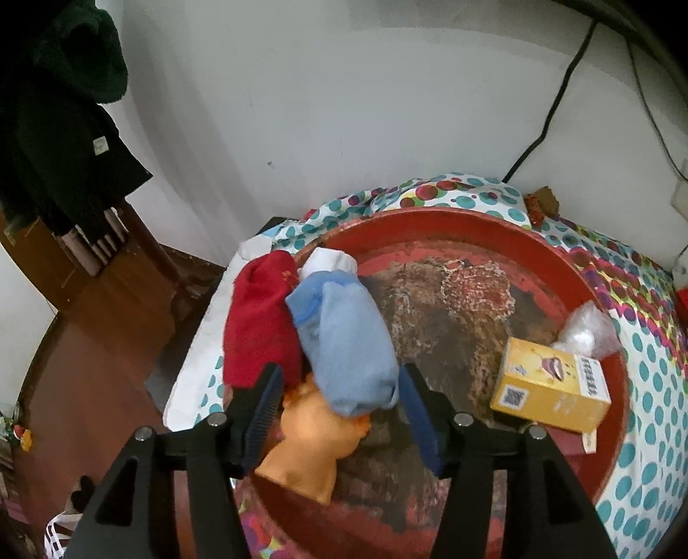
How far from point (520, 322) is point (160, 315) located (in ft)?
4.965

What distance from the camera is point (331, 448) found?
13.7 cm

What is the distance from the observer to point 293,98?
13.78 inches

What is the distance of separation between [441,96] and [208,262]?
1185mm

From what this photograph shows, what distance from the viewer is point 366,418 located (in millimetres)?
151

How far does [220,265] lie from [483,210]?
3.572 feet

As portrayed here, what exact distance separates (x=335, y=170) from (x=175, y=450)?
0.476 m

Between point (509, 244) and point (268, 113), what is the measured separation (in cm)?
45.2

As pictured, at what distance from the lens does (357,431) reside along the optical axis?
14.6cm

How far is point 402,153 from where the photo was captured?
35.7cm

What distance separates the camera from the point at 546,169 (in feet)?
0.807

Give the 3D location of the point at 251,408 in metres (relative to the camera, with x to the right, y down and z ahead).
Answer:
(-0.030, 0.038, 0.081)

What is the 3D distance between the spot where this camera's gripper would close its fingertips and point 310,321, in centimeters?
3.7

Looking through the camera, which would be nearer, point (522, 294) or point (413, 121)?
point (522, 294)

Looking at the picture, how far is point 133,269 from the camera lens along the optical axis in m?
1.536

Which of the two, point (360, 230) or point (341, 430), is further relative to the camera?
point (360, 230)

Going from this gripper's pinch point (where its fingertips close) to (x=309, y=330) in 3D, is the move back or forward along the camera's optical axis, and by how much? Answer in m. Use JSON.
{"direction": "forward", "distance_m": 0.025}

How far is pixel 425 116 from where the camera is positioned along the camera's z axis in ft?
0.952

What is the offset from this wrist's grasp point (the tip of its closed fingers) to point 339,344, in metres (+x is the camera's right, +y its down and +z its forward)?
(0.000, -0.009, 0.009)

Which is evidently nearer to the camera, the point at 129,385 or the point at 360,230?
the point at 360,230

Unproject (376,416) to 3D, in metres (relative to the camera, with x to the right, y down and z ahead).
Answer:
(0.027, 0.087, 0.178)

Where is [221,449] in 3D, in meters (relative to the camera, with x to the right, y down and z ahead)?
(-0.036, 0.046, 0.064)

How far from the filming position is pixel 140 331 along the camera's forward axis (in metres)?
1.159

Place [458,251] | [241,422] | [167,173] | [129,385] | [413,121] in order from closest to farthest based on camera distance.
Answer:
[241,422], [458,251], [413,121], [167,173], [129,385]

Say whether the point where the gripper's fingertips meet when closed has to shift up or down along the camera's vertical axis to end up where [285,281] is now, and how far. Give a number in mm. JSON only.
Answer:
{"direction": "up", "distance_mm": 45}

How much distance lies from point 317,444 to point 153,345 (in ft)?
4.406

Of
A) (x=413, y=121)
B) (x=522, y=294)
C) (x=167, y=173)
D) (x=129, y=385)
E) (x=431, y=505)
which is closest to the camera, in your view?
(x=431, y=505)
